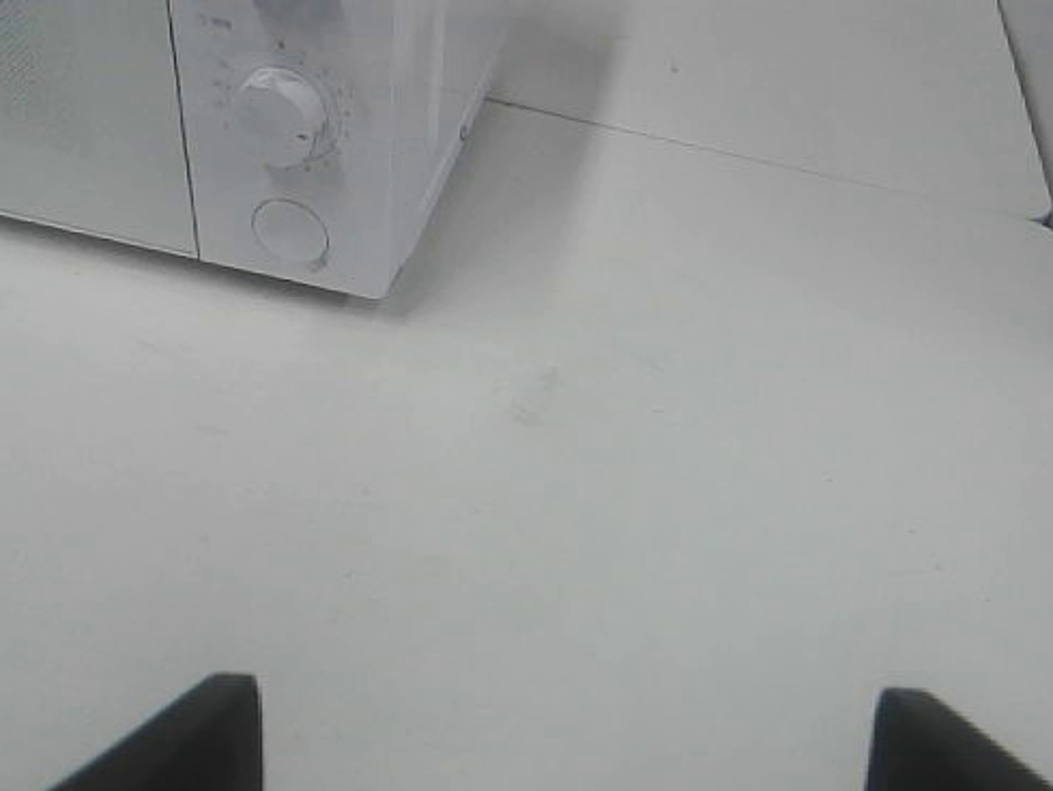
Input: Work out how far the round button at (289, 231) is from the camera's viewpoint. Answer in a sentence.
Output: From where the picture was taken, the round button at (289, 231) is about 500 mm away.
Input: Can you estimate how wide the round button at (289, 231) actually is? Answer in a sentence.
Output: From the image, the width of the round button at (289, 231) is estimated at 34 mm.
